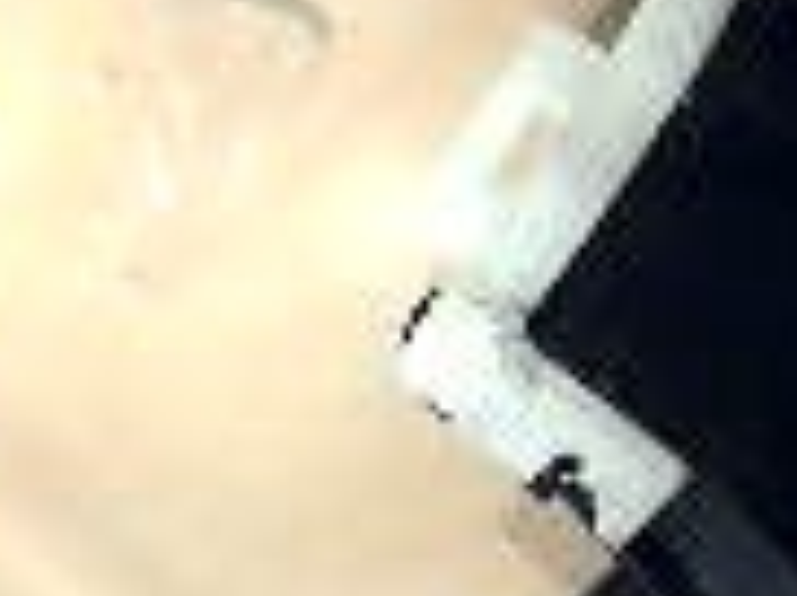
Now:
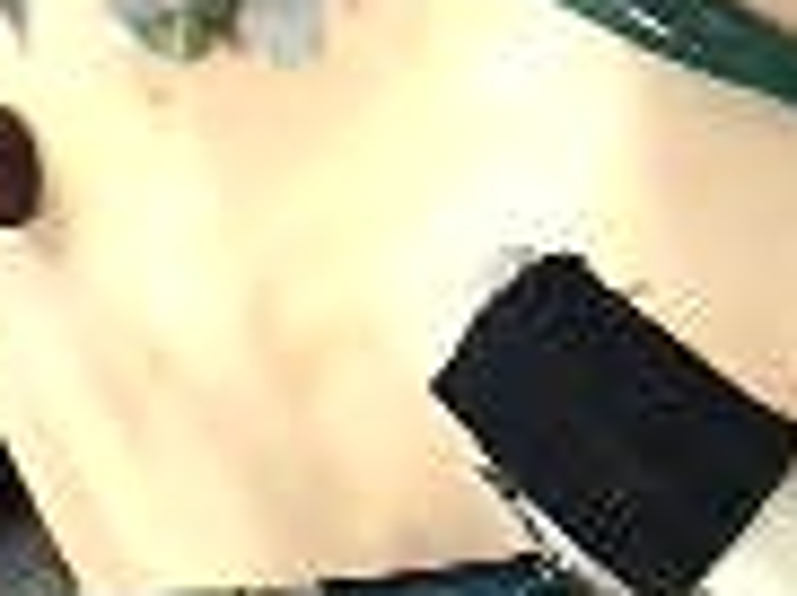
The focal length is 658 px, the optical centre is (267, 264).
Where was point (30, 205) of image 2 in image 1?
out of view
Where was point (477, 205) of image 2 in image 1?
out of view
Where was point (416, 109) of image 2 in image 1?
out of view
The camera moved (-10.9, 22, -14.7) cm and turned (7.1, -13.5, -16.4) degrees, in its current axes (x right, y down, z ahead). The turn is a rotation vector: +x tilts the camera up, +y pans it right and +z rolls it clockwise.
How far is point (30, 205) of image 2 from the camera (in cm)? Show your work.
In image 1: out of view, so can't triangulate
Depth by eye: about 60.8 cm
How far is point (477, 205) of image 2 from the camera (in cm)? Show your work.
In image 1: out of view, so can't triangulate
Depth by eye: about 32.5 cm
